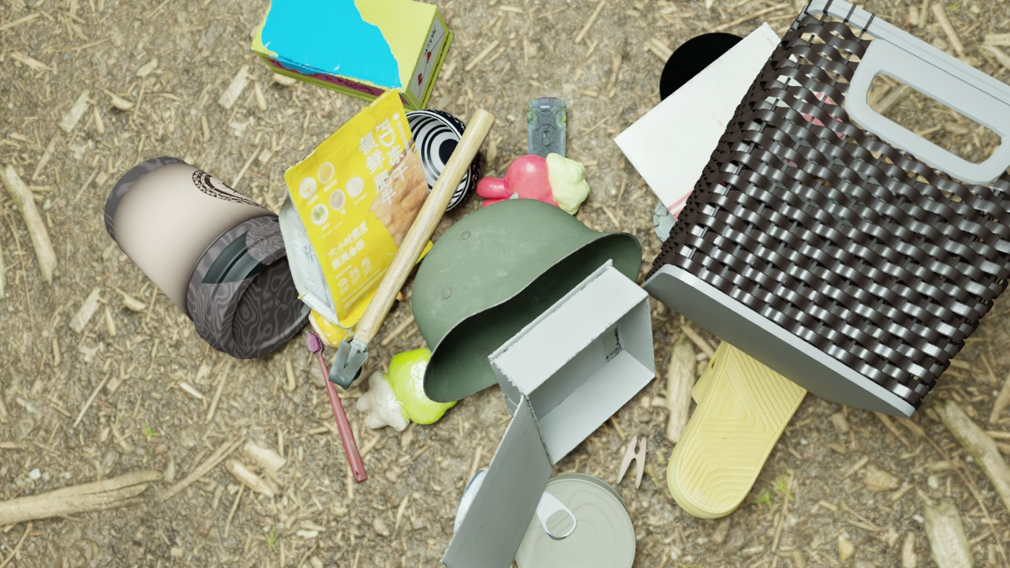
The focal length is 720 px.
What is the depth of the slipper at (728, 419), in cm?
77.4
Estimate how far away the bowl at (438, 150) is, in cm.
86.5
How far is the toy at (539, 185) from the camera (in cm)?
84.8
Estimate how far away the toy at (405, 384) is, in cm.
85.4
